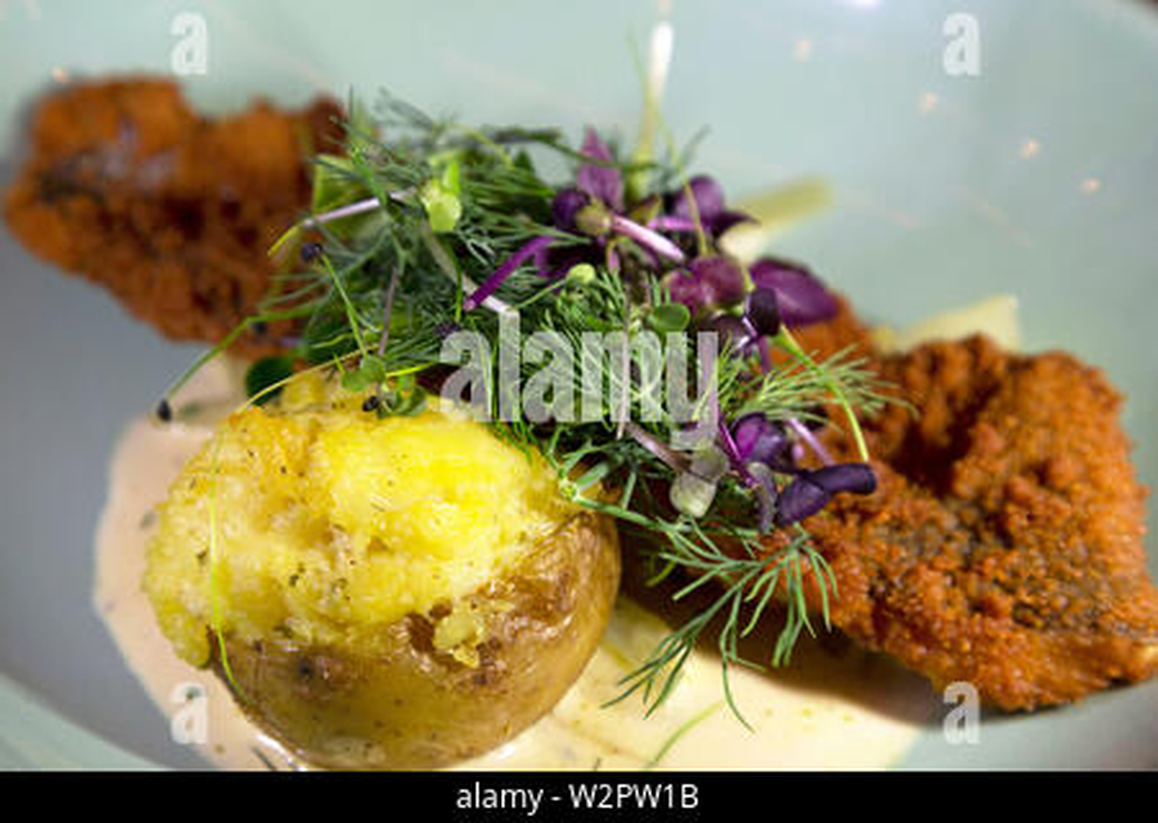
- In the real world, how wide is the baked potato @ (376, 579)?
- 6.6 cm
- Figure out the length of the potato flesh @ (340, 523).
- 6.0 cm
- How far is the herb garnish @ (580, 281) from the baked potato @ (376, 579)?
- 5.8 cm
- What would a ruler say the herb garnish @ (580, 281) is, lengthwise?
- 10.8 cm
